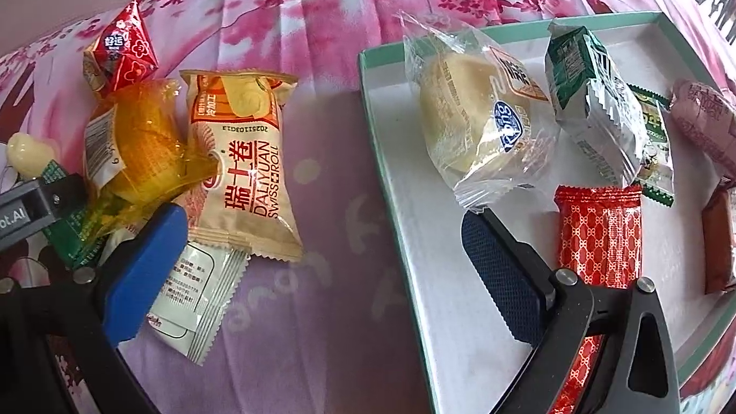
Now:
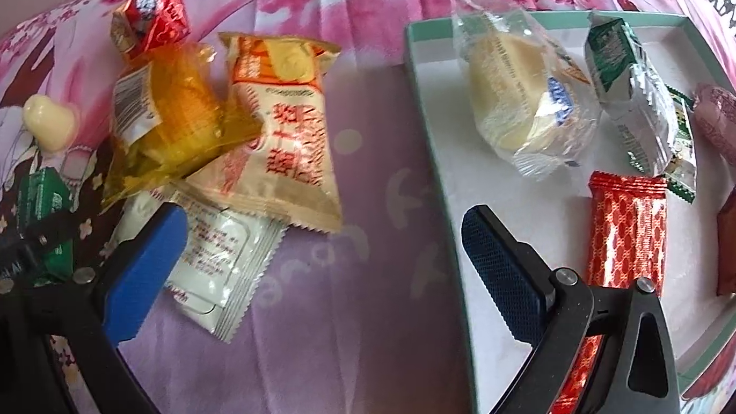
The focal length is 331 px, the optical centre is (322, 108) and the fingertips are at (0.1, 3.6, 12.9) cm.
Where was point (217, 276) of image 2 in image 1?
[187, 303]
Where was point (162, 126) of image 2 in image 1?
[127, 171]
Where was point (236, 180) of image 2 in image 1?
[198, 215]
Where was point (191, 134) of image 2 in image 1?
[154, 176]
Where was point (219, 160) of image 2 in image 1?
[181, 197]
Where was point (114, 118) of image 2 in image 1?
[86, 162]
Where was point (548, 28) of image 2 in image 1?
[509, 43]
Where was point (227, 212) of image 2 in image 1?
[193, 244]
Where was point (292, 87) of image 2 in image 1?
[247, 123]
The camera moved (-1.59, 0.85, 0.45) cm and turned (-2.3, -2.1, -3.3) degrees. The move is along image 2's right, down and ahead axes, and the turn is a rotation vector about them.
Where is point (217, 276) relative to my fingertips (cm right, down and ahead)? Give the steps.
Same point in image 1: (187, 303)
Lens distortion: too large to triangulate
Depth ≈ 12.3 cm
Right of the camera ≈ -4.4 cm
Down from the camera ≈ 7.1 cm
From the fingertips = (right, down, depth) − fingertips = (-4.4, 7.1, 12.3) − (0.1, 3.6, 12.9) = (-4.5, 3.5, -0.6) cm
Between the fingers? no
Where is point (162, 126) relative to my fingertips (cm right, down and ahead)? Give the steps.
Same point in image 1: (127, 171)
Lens distortion: too large to triangulate
Depth ≈ 11.8 cm
Right of the camera ≈ -6.2 cm
Down from the camera ≈ 0.7 cm
From the fingertips = (right, down, depth) − fingertips = (-6.2, 0.7, 11.8) − (0.1, 3.6, 12.9) = (-6.3, -2.9, -1.1) cm
Between the fingers? no
